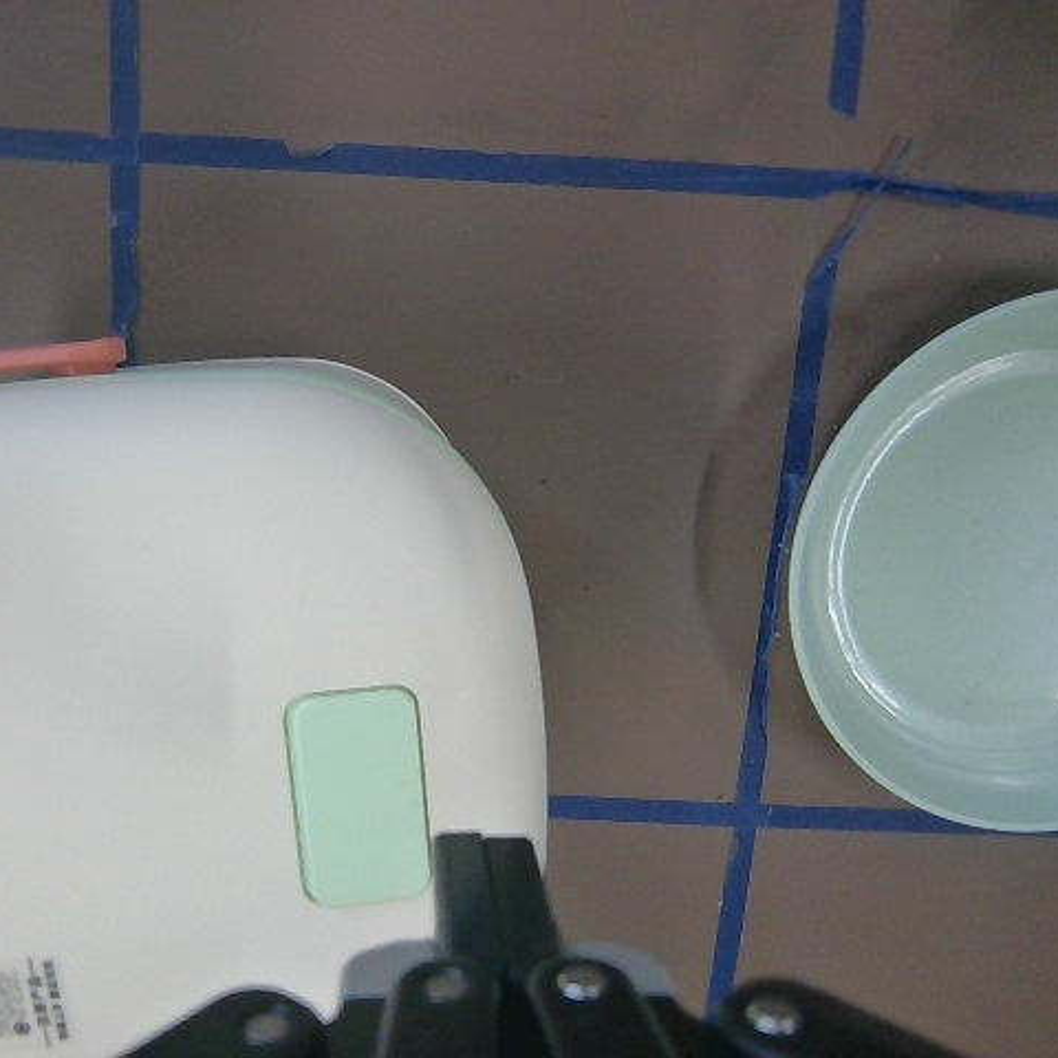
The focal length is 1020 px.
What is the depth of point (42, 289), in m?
0.36
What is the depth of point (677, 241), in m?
0.36
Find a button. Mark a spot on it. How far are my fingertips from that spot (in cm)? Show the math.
Where the fingertips would meet: pixel (481, 901), depth ≈ 16.0 cm
Button: pixel (358, 794), depth ≈ 19.8 cm
Forward = object depth - fingertip depth = 19.8 - 16.0 = 3.8 cm
Right of the fingertips ≈ -2.1 cm
Down from the fingertips ≈ -0.7 cm
Total distance = √(forward² + right² + down²) = √(3.8² + (-2.1)² + (-0.7)²) = 4.4 cm
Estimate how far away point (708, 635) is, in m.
0.39
